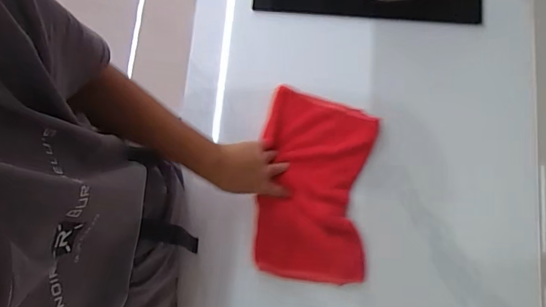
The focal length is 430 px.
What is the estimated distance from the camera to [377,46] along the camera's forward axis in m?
0.75

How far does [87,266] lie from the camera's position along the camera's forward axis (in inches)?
15.23

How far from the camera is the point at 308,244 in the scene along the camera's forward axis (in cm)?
64.5

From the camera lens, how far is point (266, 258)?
2.129ft

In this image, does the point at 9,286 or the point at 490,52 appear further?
the point at 490,52

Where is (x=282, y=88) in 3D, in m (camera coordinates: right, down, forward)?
(0.015, -0.109, 0.713)

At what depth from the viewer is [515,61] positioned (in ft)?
2.27

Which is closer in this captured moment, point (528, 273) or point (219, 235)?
point (528, 273)

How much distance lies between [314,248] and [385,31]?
396 millimetres

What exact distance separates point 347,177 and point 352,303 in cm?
24.6

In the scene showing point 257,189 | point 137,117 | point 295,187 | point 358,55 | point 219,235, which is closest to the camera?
point 137,117

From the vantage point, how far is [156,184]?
57.6 centimetres

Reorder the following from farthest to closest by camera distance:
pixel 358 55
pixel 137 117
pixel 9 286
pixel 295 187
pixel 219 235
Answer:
pixel 219 235 > pixel 358 55 > pixel 295 187 > pixel 137 117 > pixel 9 286

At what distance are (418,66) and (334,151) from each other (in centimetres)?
21.7

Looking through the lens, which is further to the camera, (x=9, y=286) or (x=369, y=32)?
(x=369, y=32)

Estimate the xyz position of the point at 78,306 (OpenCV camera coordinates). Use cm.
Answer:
(-17.2, 13.5, 37.5)

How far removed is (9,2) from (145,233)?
314mm

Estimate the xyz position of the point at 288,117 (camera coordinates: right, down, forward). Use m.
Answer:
(0.026, -0.060, 0.706)

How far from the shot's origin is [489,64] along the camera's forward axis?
703 mm

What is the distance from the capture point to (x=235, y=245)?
84.5cm

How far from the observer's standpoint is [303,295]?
0.80 m

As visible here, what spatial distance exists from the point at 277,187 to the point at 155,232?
0.654 feet
